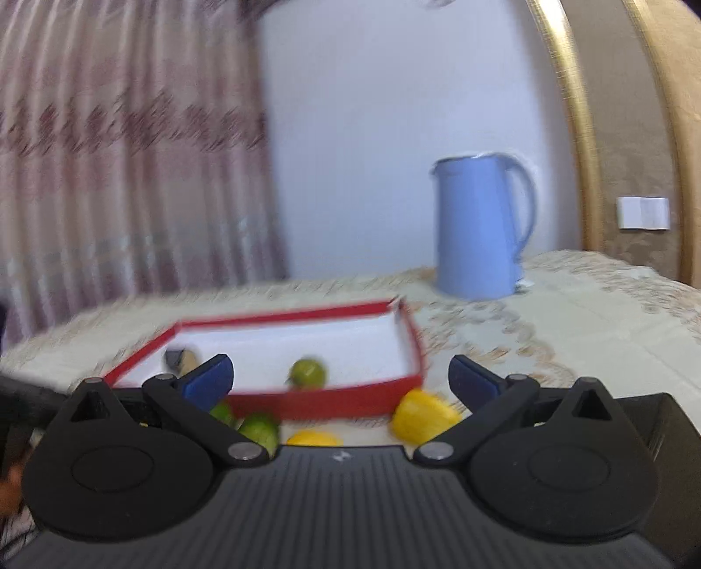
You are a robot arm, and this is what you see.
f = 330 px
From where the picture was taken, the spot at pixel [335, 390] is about 22.7 centimetres away.
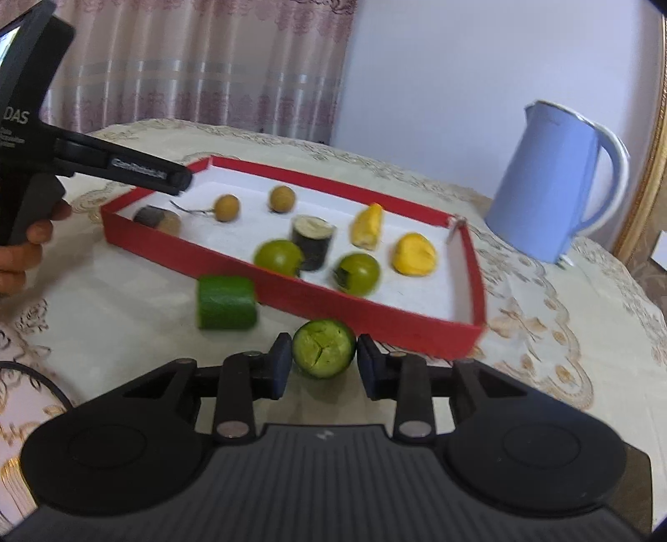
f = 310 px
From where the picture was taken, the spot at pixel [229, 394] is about 7.0 centimetres away.
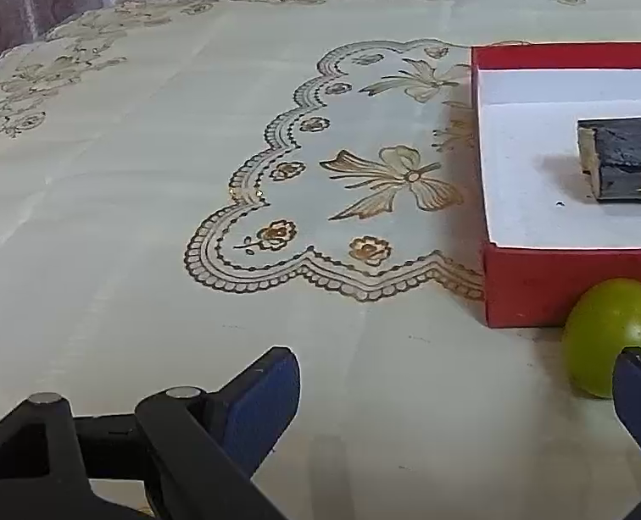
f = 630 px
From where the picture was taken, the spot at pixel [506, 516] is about 15.0 centimetres away.
